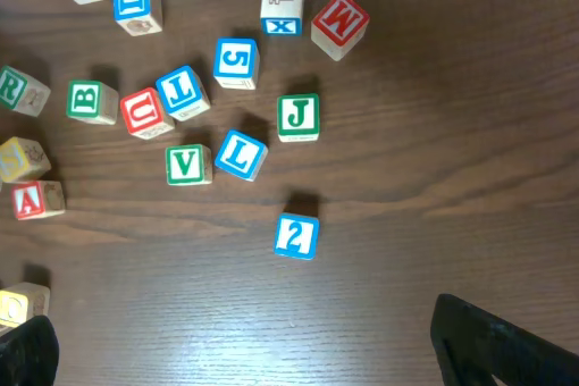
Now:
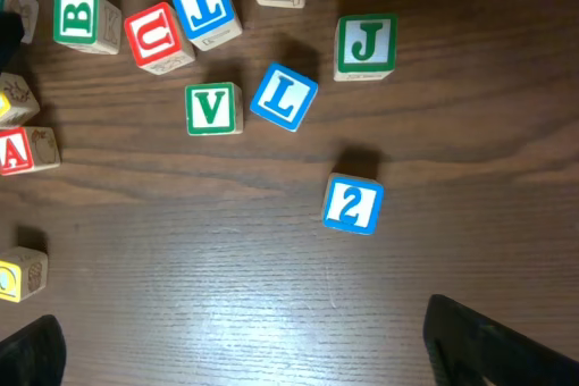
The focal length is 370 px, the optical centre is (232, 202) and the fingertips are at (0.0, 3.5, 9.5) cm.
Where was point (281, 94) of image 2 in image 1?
[237, 152]
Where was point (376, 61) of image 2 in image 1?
[305, 127]
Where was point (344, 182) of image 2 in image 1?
[288, 218]
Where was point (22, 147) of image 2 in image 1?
[36, 196]
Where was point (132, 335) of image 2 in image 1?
[120, 359]
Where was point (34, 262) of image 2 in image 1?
[39, 294]
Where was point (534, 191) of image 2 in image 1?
[439, 222]
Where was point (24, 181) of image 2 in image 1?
[34, 226]
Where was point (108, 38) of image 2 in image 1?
[108, 112]
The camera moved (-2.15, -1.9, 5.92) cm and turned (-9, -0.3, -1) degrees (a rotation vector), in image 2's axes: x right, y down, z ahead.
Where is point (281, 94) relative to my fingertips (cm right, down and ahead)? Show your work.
In image 1: (237, 152)
Lens distortion: small
Without the rotation = (237, 152) rotated by (9, 0.3, 1) degrees = (241, 91)
Shift in x = 241 - 281 = -40 px
Pixels from centre = 241 - 232 = 9 px
Depth = (focal length × move right - pixels from centre × move ahead) / shift = (370 × (-2.15) - 9 × 5.92) / (-40) = (-795.5 - 53.28) / (-40) = -848.78 / (-40) = 21.2 cm
Right of the camera = (x - centre x) × depth / focal length = (281 - 232) × 21.2 / 370 = 2.8 cm
Down from the camera = (y - centre y) × depth / focal length = (94 - 202) × 21.2 / 370 = -6.2 cm
From the fingertips = (right, down, depth) - fingertips = (2.8, -6.2, 21.2) - (0.0, 3.5, 9.5) = (2.8, -9.7, 11.7) cm
Would closing now pinch that exact spot? no
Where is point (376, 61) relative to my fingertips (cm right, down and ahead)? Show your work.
In image 1: (305, 127)
Lens distortion: small
Without the rotation = (305, 127) rotated by (9, 0.3, 1) degrees = (312, 65)
Shift in x = 312 - 376 = -64 px
Pixels from centre = 312 - 232 = 80 px
Depth = (focal length × move right - pixels from centre × move ahead) / shift = (370 × (-2.15) - 80 × 5.92) / (-64) = (-795.5 - 473.6) / (-64) = -1269.1 / (-64) = 19.8 cm
Right of the camera = (x - centre x) × depth / focal length = (376 - 232) × 19.8 / 370 = 7.7 cm
Down from the camera = (y - centre y) × depth / focal length = (61 - 202) × 19.8 / 370 = -7.5 cm
From the fingertips = (right, down, depth) - fingertips = (7.7, -7.5, 19.8) - (0.0, 3.5, 9.5) = (7.7, -11.0, 10.3) cm
Would closing now pinch that exact spot? no
